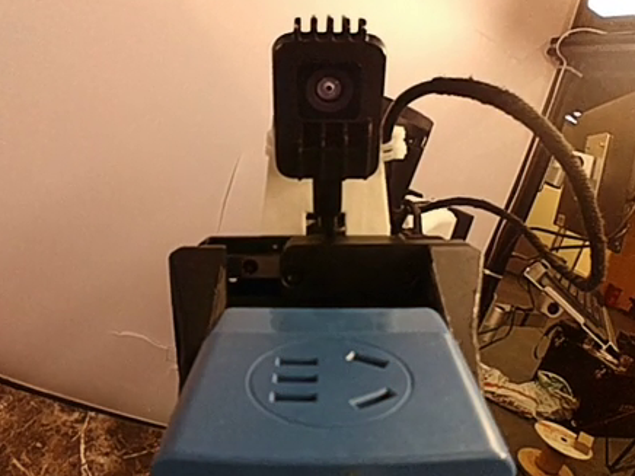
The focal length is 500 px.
> Can you tell how far point <439, 150> is from the camera?
[1] 5 inches
[2] 9 inches
[3] 28 inches
[4] 16 inches
3
> Can you tell how far point <57, 58> is from the camera?
[1] 45 inches
[2] 23 inches
2
> Can you tell how far point <303, 261> is from the camera?
[1] 20 inches
[2] 7 inches
[3] 12 inches
2
> Can you tell how far point <223, 124> is from the camera?
[1] 40 inches
[2] 65 inches
[3] 25 inches
3
> Can you tell how far point <204, 152> is from the camera?
[1] 12 inches
[2] 25 inches
2
> Can you tell how far point <393, 419> is from the camera?
[1] 3 inches
[2] 5 inches
1
